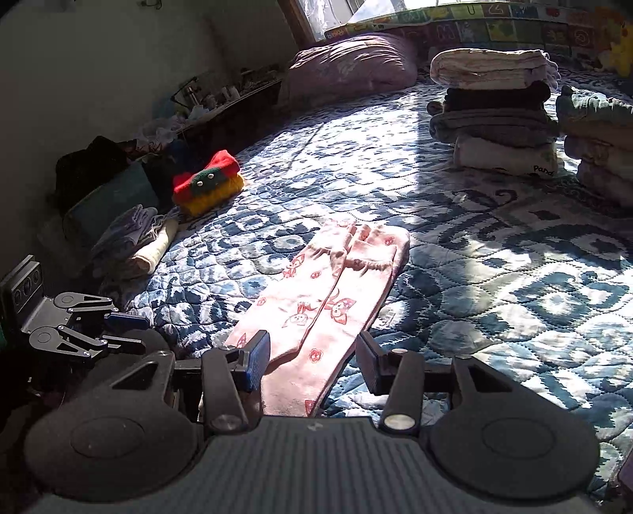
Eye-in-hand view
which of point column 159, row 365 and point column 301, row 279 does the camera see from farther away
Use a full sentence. Measured from the camera, the farther of point column 159, row 365 and point column 301, row 279 is point column 301, row 279.
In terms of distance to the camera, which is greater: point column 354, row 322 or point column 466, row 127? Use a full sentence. Checking point column 354, row 322 against point column 466, row 127, the farther from the camera turns out to be point column 466, row 127.
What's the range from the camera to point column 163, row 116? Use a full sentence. The distance between the lens and point column 163, row 116 is 160.8 cm.
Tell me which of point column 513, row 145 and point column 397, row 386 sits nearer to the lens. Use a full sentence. Checking point column 513, row 145 against point column 397, row 386, the one with less depth is point column 397, row 386.
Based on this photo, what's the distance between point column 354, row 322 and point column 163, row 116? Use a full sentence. The distance of point column 354, row 322 from point column 163, row 116 is about 197.3 cm.
